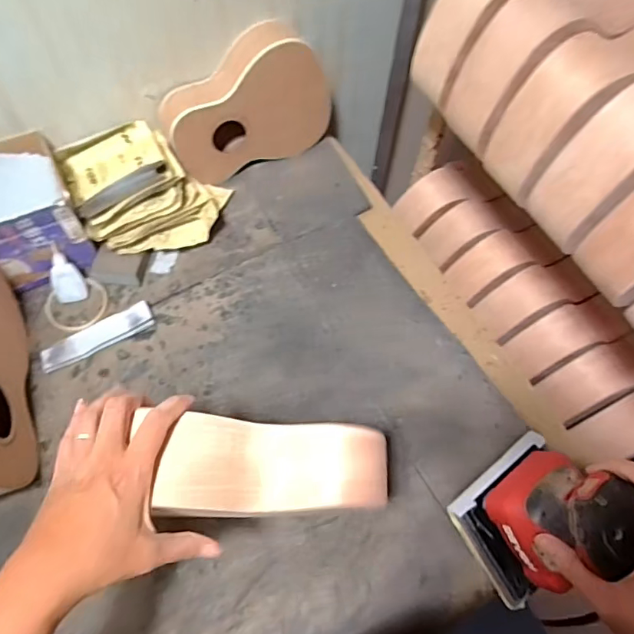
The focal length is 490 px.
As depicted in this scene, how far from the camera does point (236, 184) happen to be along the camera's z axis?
833mm

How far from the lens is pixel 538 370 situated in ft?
2.370

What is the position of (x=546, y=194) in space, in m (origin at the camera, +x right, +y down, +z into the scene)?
(0.237, -0.127, 0.508)

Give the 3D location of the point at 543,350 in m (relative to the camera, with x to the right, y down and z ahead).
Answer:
(0.336, 0.049, 0.725)

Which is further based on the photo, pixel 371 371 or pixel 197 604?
pixel 371 371

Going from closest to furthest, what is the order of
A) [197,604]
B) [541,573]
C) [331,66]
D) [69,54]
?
[541,573] < [197,604] < [69,54] < [331,66]

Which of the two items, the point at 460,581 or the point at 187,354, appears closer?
the point at 460,581

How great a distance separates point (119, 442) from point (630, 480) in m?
0.394

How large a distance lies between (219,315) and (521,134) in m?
0.450

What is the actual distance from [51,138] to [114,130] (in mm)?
89

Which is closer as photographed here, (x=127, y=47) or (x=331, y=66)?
(x=127, y=47)

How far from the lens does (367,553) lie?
22.69 inches

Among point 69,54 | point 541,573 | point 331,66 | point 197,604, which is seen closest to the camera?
point 541,573

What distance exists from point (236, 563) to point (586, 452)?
488 mm

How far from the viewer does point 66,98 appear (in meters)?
0.690

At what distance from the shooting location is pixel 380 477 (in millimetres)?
462

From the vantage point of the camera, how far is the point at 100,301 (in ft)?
2.369

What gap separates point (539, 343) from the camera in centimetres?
73.0

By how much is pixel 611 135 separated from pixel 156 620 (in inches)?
26.42

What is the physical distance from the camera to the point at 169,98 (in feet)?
2.445

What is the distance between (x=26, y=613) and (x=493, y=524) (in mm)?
363

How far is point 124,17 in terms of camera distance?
2.121 feet

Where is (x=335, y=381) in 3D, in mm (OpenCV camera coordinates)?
(25, 91, 687)
